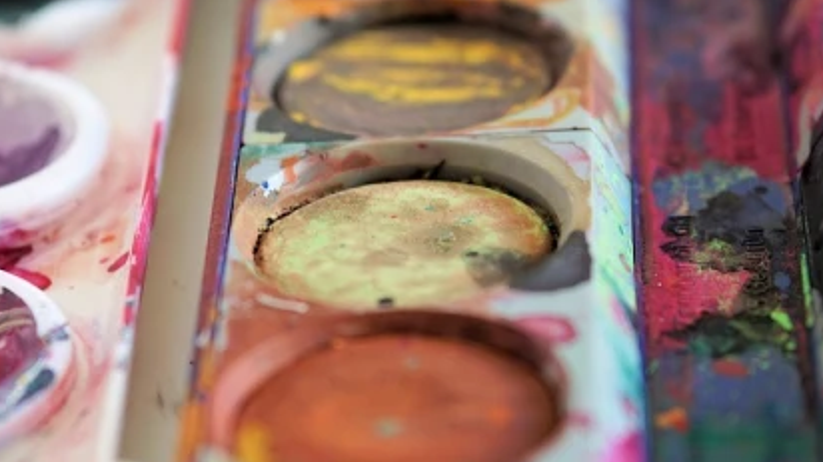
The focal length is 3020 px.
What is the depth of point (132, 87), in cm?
30.1
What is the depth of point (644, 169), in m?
0.288
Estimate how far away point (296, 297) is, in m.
0.260
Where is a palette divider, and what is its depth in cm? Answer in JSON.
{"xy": [720, 241], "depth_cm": 27.8}
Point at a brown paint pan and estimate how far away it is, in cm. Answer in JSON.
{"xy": [388, 405], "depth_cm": 25.2}
